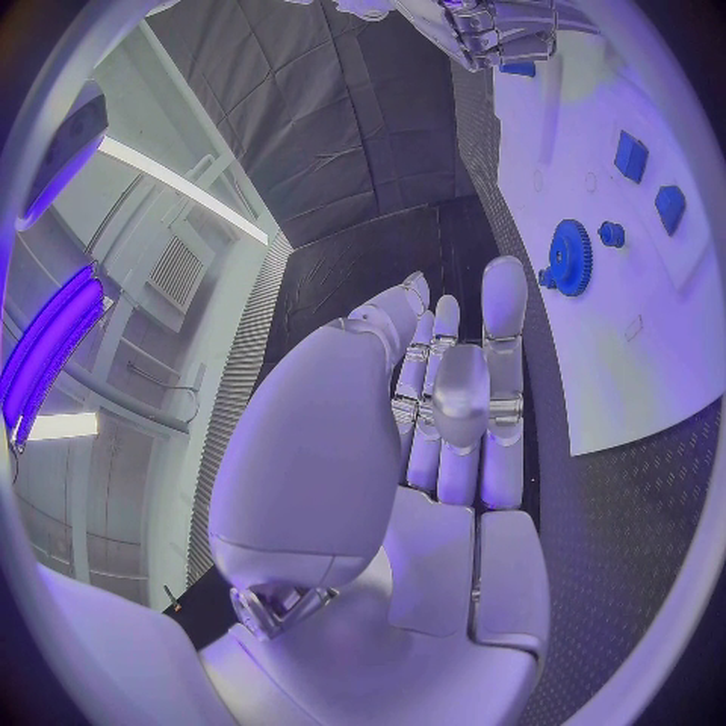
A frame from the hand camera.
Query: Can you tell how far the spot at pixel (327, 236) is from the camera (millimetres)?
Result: 1251 millimetres
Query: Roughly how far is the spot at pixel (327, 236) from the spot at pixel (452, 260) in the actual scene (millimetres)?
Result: 835 millimetres
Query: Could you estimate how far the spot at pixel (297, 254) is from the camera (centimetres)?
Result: 131.5 centimetres
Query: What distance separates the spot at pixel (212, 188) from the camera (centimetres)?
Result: 151.8 centimetres
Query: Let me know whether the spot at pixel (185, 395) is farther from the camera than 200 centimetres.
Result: No
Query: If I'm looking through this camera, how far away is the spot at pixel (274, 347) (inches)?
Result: 42.2 inches
